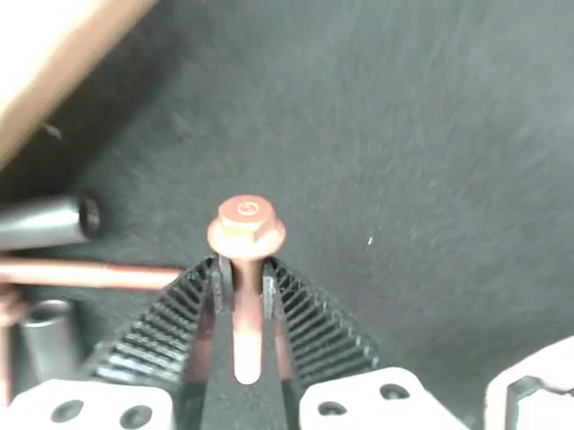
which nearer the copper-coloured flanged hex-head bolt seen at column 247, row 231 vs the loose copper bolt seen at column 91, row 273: the copper-coloured flanged hex-head bolt
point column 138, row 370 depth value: 9 centimeters
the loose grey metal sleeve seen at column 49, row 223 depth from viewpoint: 14 centimeters
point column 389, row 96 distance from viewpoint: 13 centimeters
